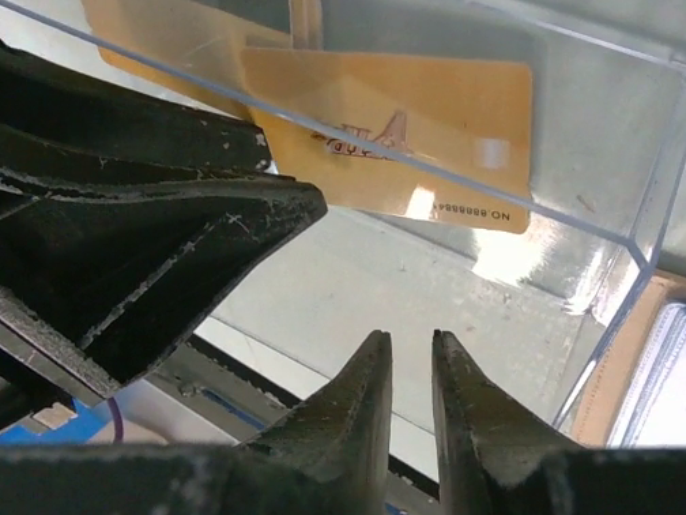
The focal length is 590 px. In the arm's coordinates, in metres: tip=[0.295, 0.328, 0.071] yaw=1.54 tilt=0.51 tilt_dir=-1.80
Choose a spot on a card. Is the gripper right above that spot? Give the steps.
Card: at (443, 109)
Where the gripper would land: (496, 219)
Offset right in the image ≈ -0.019 m
Offset up in the image ≈ 0.034 m
Image right, in the arm's axes = (cos(yaw), sin(yaw)) = (cos(1.54), sin(1.54)) = (0.031, 1.000)
Image up, in the arm's axes = (-sin(yaw), cos(yaw)) = (-1.000, 0.031)
Move = offset right · image right + offset up · image up = -0.019 · (0.031, 1.000) + 0.034 · (-1.000, 0.031) = (-0.035, -0.018) m
Target = tip + move = (0.295, 0.328) + (-0.035, -0.018) = (0.260, 0.310) m
Distance to move = √((-0.035)² + (-0.018)²) = 0.039 m
Lined up (within 0.02 m)? 0.039 ≥ 0.02, so no
